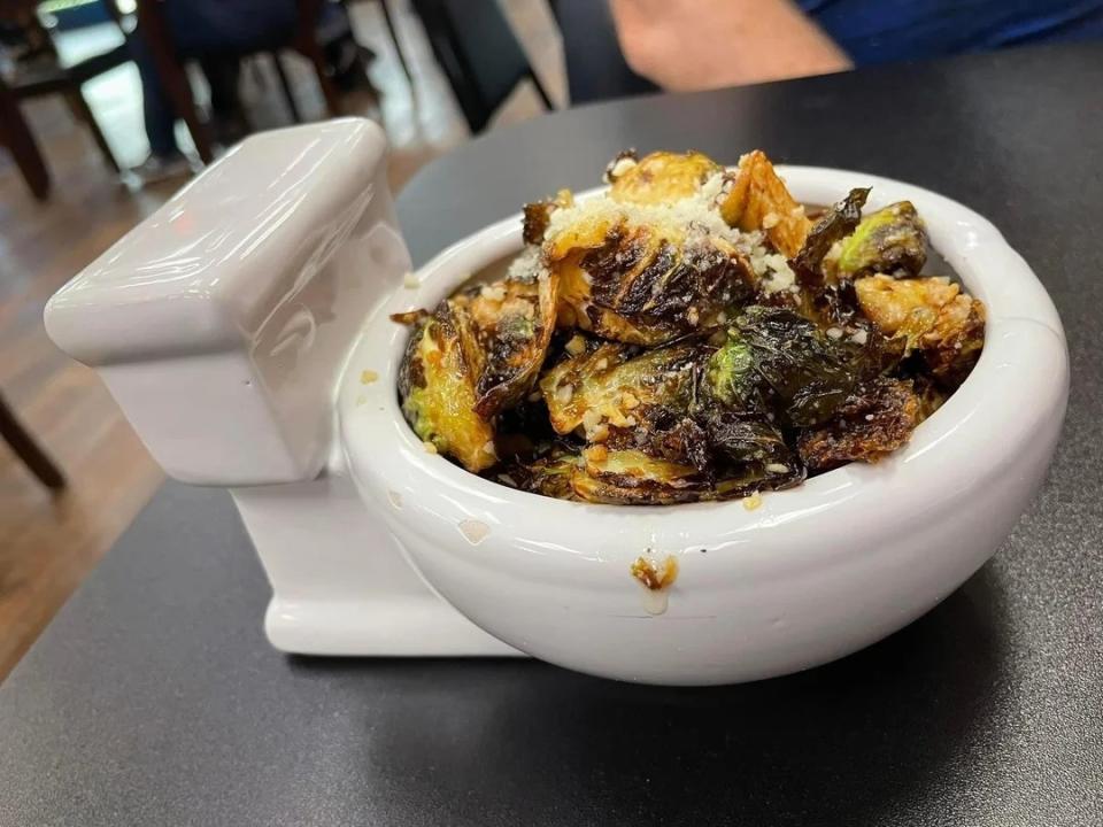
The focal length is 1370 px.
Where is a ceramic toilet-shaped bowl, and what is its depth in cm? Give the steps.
Location: (488, 554)
Opposite edges: (47, 326), (999, 540)
Apparent span = √((999 - 47)² + (540 - 326)²) = 976 px
Actual span ≈ 20.0 cm
Depth = focal length · actual span / apparent span = 1370 · 20.0 / 976 = 28.1 cm
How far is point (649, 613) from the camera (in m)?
0.255
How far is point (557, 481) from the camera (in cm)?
27.7
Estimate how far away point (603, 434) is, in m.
0.265
